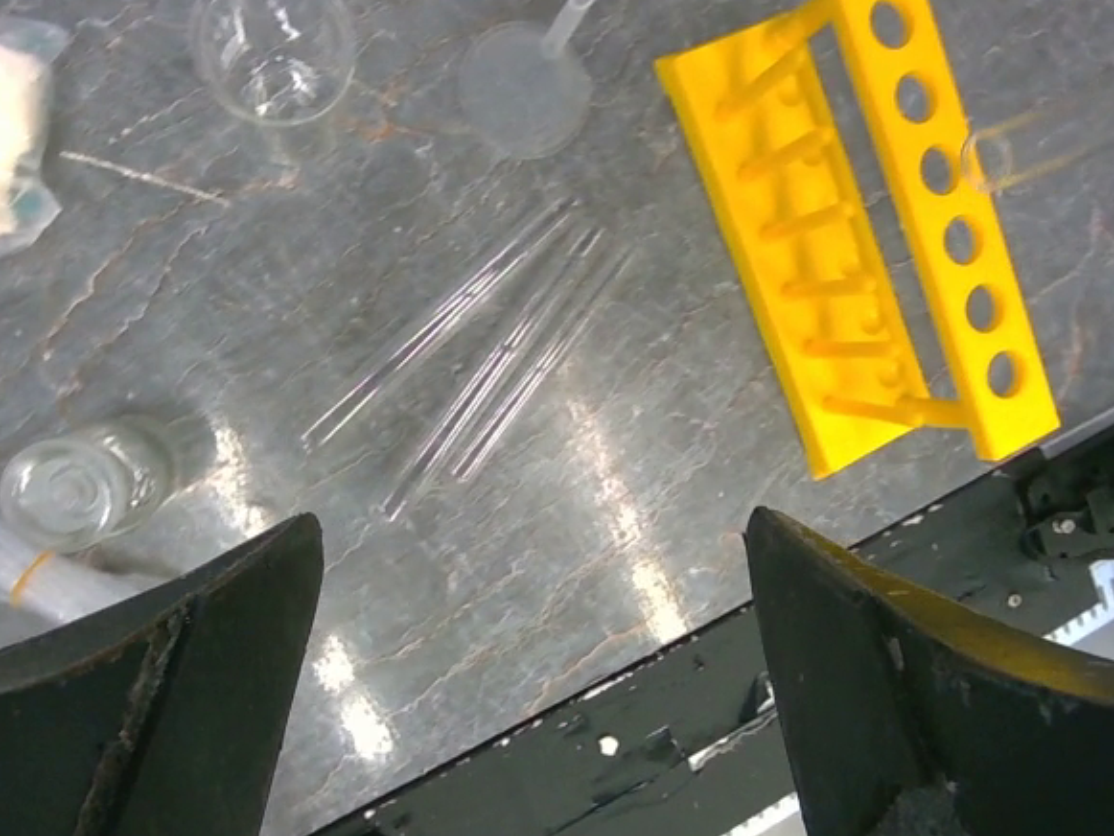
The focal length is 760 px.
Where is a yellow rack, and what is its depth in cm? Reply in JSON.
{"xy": [746, 94], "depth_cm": 36.1}
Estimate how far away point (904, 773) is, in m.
0.086
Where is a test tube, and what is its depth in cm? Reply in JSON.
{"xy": [1099, 119], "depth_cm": 44.5}
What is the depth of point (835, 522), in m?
0.425
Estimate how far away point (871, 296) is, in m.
0.404
